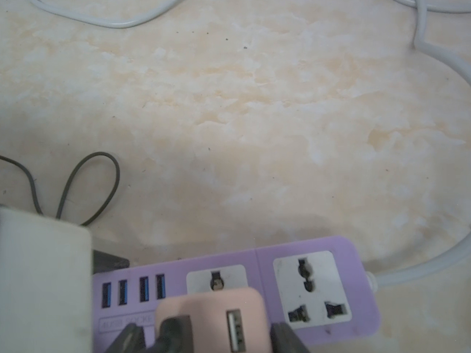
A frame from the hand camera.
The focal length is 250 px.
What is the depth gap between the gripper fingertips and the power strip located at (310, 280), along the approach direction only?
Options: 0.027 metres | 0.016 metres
0.027 metres
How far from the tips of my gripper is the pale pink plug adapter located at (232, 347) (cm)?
1.8 centimetres
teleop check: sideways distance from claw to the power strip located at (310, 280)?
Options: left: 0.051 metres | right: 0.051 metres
right: 0.051 metres
